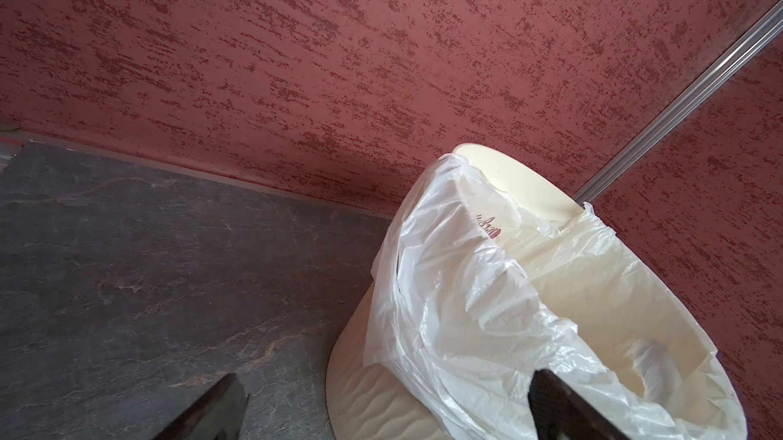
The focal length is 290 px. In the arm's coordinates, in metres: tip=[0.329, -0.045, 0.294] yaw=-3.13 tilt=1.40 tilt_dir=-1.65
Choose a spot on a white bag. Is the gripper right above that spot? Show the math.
White bag: pixel (504, 295)
Going straight down, the gripper lands: below the picture
Offset right in the picture: about 0.062 m
Offset up in the picture: about 0.050 m
Picture right, in the arm's axes = (cos(yaw), sin(yaw)) = (cos(-3.13), sin(-3.13)) = (-1.000, -0.012)
Picture up, in the arm's axes = (-sin(yaw), cos(yaw)) = (0.012, -1.000)
Move = offset right * picture right + offset up * picture up = 0.062 * (-1.000, -0.012) + 0.050 * (0.012, -1.000) = (-0.061, -0.051) m
Goal = tip + move = (0.329, -0.045) + (-0.061, -0.051) = (0.268, -0.096) m
Length of the move = sqrt((-0.061)^2 + (-0.051)^2) = 0.080 m
Lined up (within 0.02 m)? 0.080 >= 0.02, so no
